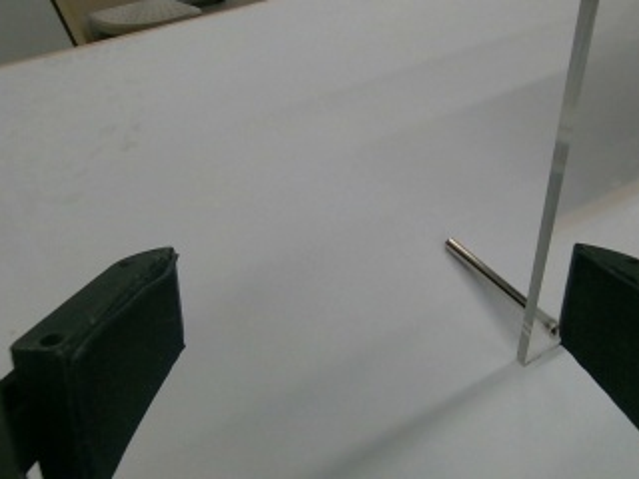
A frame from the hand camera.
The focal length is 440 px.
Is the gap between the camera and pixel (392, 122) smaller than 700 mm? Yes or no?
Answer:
yes
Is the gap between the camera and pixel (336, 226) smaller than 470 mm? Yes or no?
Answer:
yes
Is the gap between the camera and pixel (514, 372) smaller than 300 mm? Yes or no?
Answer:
yes
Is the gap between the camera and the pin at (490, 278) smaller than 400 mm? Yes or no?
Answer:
yes
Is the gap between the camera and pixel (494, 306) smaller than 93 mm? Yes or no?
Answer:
no
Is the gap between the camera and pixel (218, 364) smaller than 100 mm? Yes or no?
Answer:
no
